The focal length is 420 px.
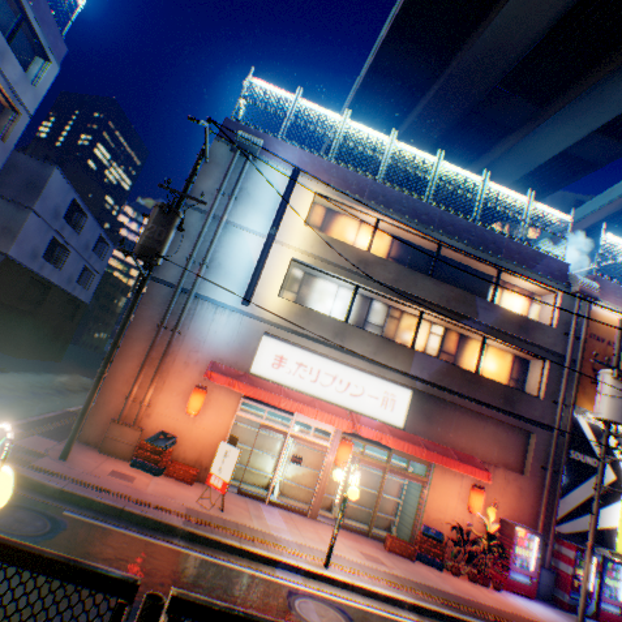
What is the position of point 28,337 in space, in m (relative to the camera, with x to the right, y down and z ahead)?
(-20.23, 1.81, 28.62)

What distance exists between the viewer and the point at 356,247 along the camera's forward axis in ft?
57.4

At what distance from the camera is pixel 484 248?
17791 mm

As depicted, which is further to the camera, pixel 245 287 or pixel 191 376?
pixel 245 287

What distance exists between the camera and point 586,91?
23311mm

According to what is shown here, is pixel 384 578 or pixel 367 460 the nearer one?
pixel 384 578

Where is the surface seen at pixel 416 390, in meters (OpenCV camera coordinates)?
(3.96, 2.97, 16.38)

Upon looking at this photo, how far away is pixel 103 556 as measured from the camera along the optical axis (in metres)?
7.24

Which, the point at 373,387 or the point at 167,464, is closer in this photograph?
the point at 167,464

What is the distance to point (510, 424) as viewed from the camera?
55.6ft

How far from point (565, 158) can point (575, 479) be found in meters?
23.8

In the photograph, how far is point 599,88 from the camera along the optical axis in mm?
22884

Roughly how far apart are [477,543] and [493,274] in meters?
10.4

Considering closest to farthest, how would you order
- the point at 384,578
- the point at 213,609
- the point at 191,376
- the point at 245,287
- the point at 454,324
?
the point at 213,609 < the point at 384,578 < the point at 191,376 < the point at 245,287 < the point at 454,324

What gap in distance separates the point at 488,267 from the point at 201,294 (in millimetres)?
12065

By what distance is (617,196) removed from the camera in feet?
107

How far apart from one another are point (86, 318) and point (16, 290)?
53.8m

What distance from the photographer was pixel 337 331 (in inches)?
616

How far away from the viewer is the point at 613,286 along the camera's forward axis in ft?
62.6

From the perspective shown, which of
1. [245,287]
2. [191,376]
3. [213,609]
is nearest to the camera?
[213,609]

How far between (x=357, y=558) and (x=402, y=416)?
5379mm

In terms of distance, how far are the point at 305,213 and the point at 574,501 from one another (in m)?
14.8

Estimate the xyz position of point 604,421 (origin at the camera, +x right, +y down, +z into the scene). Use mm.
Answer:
(9576, 3584, 14607)
